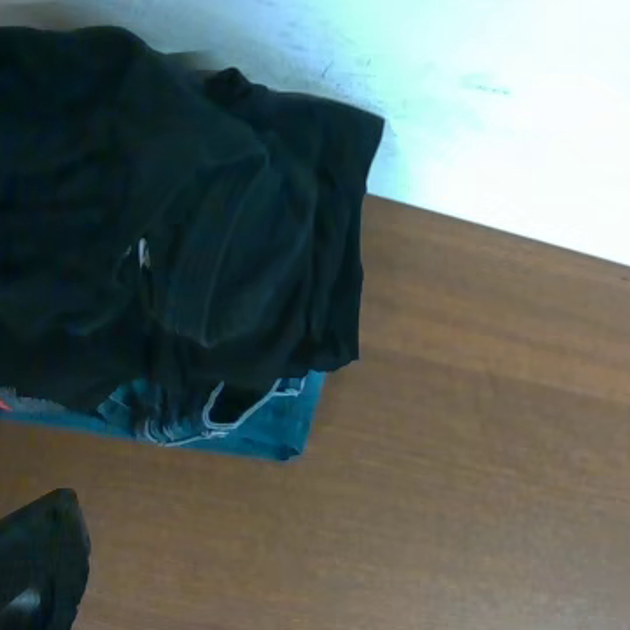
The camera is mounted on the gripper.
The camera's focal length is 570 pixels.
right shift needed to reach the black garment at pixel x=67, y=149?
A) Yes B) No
B
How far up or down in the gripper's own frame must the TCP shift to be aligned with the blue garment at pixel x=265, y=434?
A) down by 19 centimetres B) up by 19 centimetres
A
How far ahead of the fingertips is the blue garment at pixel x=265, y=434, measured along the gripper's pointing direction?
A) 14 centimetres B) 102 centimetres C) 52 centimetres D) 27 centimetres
D
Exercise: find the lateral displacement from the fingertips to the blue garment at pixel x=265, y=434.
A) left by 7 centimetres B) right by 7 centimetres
A
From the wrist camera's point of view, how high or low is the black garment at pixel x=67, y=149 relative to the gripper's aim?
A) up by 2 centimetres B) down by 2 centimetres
A
